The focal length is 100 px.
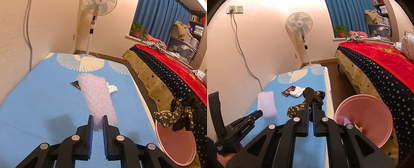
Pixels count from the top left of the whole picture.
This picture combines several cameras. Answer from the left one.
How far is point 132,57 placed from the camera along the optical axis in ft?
3.568

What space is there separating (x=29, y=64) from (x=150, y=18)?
2.505 m

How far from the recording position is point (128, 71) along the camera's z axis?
51.6 cm

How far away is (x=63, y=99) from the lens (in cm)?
28.1

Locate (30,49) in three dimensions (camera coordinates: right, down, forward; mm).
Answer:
(-290, -149, 320)

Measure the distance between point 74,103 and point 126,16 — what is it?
5.170 ft

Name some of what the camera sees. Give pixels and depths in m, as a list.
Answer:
- blue table cover (32,117): 0.197 m

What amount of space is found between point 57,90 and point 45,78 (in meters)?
0.088

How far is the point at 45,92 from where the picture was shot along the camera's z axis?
27.9cm

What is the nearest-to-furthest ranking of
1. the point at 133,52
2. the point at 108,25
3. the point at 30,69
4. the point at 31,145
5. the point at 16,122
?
the point at 31,145 → the point at 16,122 → the point at 30,69 → the point at 133,52 → the point at 108,25

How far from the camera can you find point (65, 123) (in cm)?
21.7

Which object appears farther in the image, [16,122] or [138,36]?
[138,36]

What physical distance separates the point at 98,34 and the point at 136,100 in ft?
4.535

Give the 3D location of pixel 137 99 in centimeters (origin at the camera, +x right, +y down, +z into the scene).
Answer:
(12.6, 5.6, 35.9)

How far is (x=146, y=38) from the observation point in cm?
183.8

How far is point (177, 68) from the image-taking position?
0.563 meters

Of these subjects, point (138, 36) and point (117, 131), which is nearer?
point (117, 131)

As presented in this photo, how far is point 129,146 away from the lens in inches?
2.49
